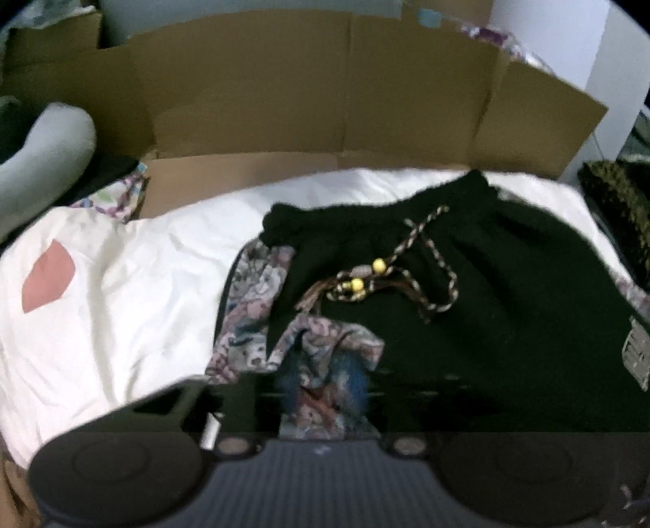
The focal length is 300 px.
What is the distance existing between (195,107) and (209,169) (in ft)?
0.331

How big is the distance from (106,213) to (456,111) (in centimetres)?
49.4

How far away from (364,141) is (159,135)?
1.072 feet

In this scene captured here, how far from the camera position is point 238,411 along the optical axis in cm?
7.2

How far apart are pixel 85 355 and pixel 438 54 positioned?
1.704 feet

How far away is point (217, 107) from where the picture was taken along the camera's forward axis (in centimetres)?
36.2

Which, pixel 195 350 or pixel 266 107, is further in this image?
pixel 266 107

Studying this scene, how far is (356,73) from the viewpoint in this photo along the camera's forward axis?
0.327 m

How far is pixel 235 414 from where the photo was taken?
0.232ft

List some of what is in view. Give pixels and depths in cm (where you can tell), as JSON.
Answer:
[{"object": "white printed sheet", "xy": [122, 305], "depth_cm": 22.2}, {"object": "beaded drawstring", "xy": [378, 280], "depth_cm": 25.0}, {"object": "grey neck pillow", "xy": [45, 154]}, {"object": "cardboard wall", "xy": [325, 102], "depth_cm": 36.6}, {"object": "dark speckled cloth", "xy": [618, 203]}]

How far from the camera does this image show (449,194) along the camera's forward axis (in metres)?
0.306

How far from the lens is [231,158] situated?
0.417 meters

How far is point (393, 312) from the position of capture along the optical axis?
0.782ft

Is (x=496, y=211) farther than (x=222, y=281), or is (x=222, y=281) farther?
(x=496, y=211)

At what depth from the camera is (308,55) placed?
0.307m

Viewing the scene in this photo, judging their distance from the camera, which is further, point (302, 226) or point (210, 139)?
point (210, 139)

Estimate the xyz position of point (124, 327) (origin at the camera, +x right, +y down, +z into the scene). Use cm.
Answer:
(-16.5, 4.0, 21.0)

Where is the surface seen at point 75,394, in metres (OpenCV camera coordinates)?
(-0.197, 0.093, 0.165)
